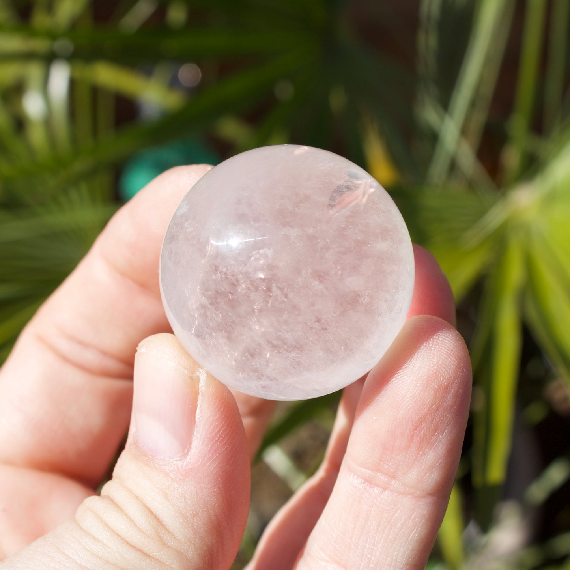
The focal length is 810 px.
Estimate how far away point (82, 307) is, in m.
0.184
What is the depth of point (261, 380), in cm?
13.7
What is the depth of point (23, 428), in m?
0.176
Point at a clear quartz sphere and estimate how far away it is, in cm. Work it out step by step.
Location: (286, 271)
Edge pixels: (218, 379), (353, 163)
Size in the image = √((353 − 218)² + (379 − 163)²) = 255 px
Real size ≈ 4.2 cm
Depth = focal length × real size ÷ size in the image = 810 × 4.2 ÷ 255 = 13.3 cm
